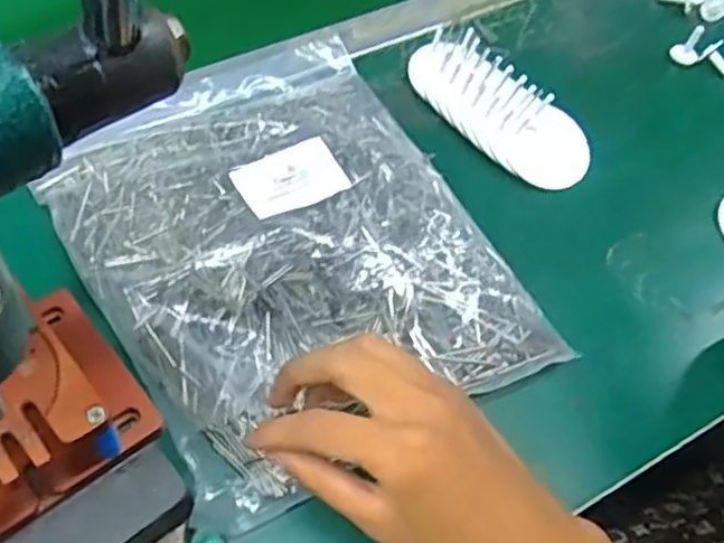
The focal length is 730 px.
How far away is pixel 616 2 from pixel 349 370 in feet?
1.514

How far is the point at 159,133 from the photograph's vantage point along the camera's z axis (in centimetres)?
44.8

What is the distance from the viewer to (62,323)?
322 mm

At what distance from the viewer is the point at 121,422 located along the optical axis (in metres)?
0.303

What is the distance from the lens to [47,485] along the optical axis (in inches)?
11.07

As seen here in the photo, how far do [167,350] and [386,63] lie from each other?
0.942 feet

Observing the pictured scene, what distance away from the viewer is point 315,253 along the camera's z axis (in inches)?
15.27

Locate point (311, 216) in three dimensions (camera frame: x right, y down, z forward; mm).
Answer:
(-28, -30, 405)

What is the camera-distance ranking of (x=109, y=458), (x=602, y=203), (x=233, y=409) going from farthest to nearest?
(x=602, y=203) > (x=233, y=409) > (x=109, y=458)

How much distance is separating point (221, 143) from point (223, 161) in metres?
0.018

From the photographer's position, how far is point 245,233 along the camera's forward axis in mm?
394

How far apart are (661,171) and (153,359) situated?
370mm

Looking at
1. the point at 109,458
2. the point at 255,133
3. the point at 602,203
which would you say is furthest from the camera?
the point at 602,203

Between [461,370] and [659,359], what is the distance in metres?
0.137

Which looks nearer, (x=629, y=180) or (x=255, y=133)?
(x=255, y=133)

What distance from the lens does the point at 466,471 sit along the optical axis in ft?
0.971

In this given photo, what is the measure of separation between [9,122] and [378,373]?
190 millimetres

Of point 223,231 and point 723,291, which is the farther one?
point 723,291

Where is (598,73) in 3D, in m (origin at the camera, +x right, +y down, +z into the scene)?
(0.174, -0.147, 0.573)

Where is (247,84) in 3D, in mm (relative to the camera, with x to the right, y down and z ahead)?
(-78, -125, 495)

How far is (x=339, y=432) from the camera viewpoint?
0.303 meters

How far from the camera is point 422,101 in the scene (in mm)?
535
